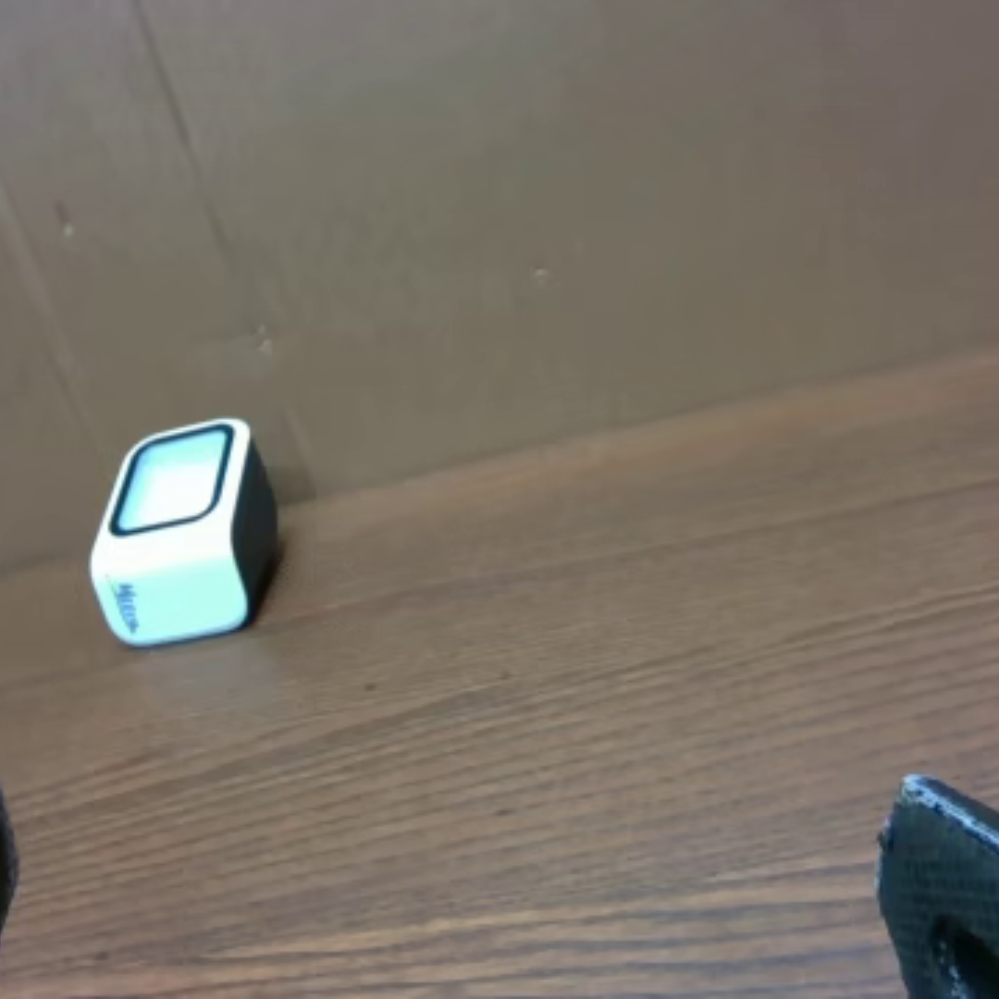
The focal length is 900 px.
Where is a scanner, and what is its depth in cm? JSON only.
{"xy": [184, 534], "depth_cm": 51.7}
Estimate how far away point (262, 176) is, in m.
0.58
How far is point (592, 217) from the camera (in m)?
0.57
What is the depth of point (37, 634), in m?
0.59
